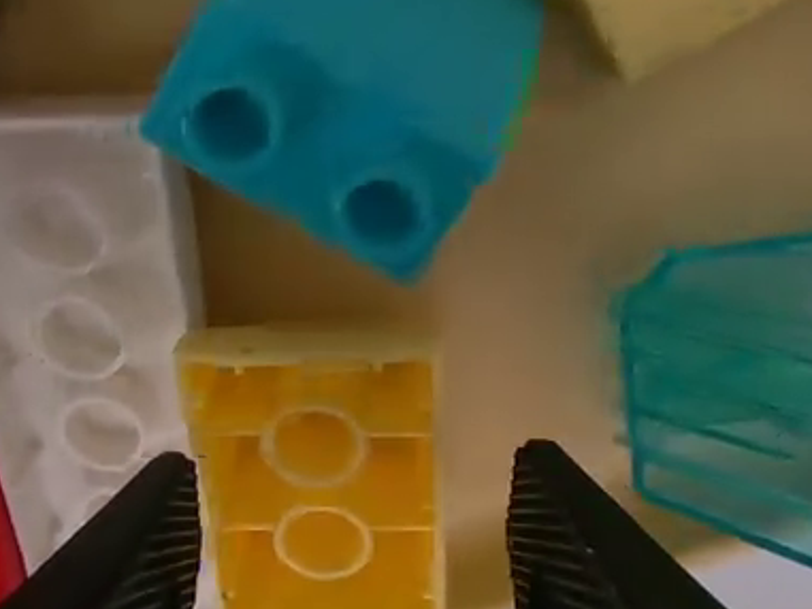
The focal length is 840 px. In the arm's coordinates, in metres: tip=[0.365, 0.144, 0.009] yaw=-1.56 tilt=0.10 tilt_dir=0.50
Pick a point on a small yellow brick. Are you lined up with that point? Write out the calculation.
Small yellow brick: pixel (318, 492)
Going straight down, the gripper lands at: (361, 426)
Offset right in the image: about -0.006 m
Offset up in the image: about -0.011 m
Image right, in the arm's axes = (cos(yaw), sin(yaw)) = (cos(-1.56), sin(-1.56)) = (0.011, -1.000)
Image up, in the arm's axes = (-sin(yaw), cos(yaw)) = (1.000, 0.011)
Move = offset right * image right + offset up * image up = -0.006 * (0.011, -1.000) + (-0.011) * (1.000, 0.011) = (-0.011, 0.006) m
New position = tip + move = (0.365, 0.144) + (-0.011, 0.006) = (0.354, 0.150) m
Distance to move = sqrt((-0.011)^2 + 0.006^2) = 0.013 m
Lined up (within 0.02 m)? 0.013 < 0.02, so yes
